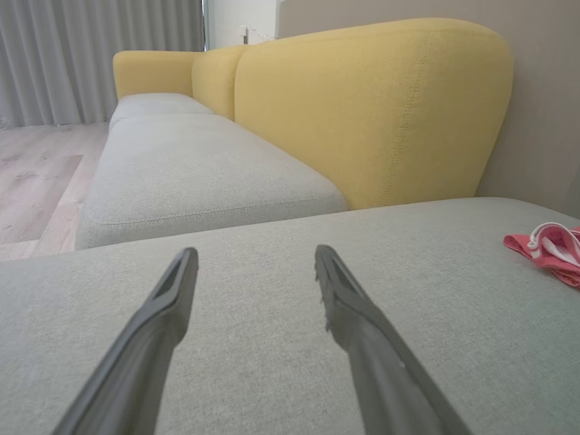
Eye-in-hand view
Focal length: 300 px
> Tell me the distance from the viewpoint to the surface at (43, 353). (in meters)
About 0.199 m
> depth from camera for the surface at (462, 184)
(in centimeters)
About 74.1 cm
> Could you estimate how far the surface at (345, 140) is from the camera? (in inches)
About 29.2 in
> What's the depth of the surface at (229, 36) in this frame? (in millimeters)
About 2415 mm
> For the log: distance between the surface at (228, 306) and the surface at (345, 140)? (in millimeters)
About 581 mm
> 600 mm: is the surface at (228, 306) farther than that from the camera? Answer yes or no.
No
